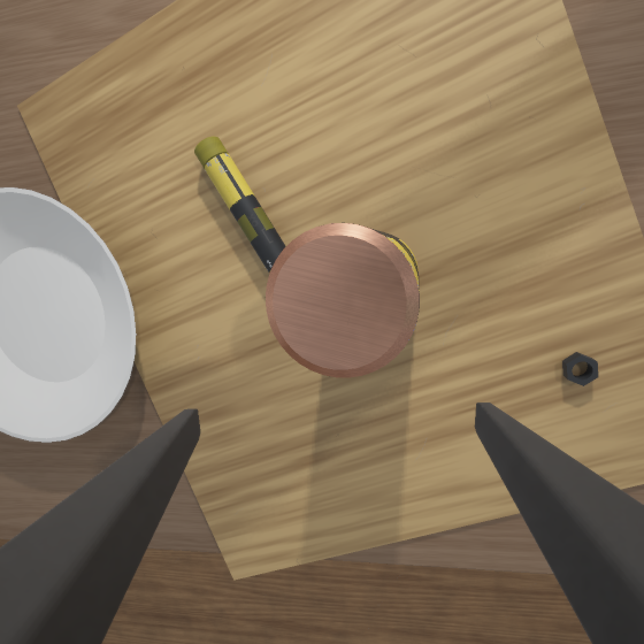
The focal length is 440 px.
* **the marker at [239, 200] distance from lens:** 27 cm
* **the plate at [59, 321] distance to camera:** 33 cm
* **less depth (the point at [222, 585] vs the can at [344, 299]):** The can at [344, 299]
